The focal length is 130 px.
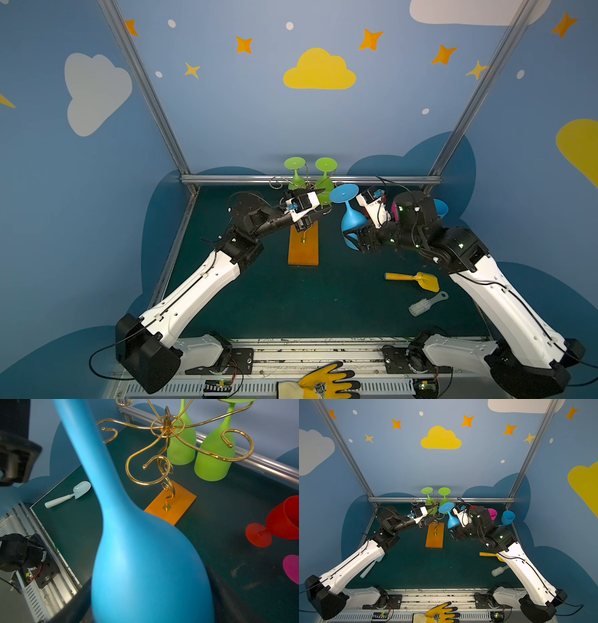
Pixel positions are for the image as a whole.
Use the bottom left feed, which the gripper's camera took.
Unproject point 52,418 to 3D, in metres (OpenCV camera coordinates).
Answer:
(-0.418, -0.375, 0.522)

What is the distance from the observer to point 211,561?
400 mm

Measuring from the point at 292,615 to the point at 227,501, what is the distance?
319 millimetres

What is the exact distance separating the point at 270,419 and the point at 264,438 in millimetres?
61

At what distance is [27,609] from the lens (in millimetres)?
434

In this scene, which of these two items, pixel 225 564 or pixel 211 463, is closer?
pixel 211 463

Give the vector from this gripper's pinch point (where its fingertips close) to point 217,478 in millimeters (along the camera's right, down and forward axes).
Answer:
(165, -120, 204)

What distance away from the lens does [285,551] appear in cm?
38.0

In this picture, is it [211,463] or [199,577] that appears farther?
[211,463]

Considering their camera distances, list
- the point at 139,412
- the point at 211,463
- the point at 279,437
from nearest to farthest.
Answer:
the point at 211,463, the point at 279,437, the point at 139,412

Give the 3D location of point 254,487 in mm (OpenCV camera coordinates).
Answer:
(401, -83, 469)

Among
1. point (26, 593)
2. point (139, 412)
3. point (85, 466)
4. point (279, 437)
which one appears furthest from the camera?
point (139, 412)

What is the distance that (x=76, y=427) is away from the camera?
4.2cm

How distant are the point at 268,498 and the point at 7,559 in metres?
0.840

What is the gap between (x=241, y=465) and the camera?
511 mm

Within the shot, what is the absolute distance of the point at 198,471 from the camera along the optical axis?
314 mm

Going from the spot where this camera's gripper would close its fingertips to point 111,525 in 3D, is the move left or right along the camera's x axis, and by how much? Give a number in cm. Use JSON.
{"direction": "left", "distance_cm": 1.8}

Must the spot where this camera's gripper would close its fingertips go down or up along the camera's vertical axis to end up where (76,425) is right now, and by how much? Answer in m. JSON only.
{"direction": "up", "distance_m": 0.071}

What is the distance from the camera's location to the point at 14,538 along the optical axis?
0.382 metres

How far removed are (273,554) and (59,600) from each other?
0.677 m

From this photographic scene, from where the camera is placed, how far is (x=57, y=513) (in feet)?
1.839

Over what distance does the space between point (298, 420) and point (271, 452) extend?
0.109 metres

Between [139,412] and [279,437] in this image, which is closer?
[279,437]

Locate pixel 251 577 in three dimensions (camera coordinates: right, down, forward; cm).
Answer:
(29.2, 17.8, 37.0)

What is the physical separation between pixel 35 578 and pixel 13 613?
102mm

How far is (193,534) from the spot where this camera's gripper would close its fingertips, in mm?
374

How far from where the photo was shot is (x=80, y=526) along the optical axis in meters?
0.518
